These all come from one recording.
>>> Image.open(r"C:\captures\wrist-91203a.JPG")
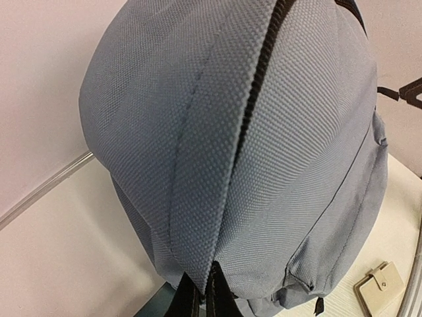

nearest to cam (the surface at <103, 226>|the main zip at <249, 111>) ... the main zip at <249, 111>
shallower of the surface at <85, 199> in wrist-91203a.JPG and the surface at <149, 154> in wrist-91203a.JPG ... the surface at <149, 154> in wrist-91203a.JPG
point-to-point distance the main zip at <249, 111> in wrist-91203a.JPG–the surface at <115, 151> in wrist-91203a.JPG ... 5.3 centimeters
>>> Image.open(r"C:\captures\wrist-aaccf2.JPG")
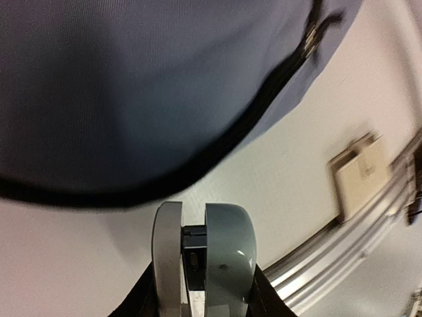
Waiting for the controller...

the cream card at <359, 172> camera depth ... 22.2 centimeters
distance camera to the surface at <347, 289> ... 24.7 centimeters
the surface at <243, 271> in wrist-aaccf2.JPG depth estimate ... 6.4 centimeters
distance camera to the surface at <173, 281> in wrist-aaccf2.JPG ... 6.4 centimeters
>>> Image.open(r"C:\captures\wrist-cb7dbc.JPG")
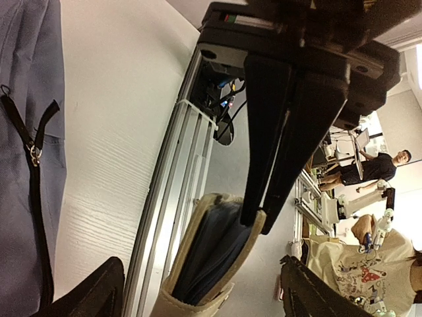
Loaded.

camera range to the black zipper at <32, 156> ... 14.7 centimeters
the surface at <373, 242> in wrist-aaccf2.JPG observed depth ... 25.2 centimeters
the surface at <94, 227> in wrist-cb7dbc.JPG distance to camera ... 24.7 centimeters
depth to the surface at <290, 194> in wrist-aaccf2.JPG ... 21.4 centimeters
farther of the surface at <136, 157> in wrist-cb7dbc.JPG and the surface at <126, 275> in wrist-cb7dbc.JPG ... the surface at <136, 157> in wrist-cb7dbc.JPG
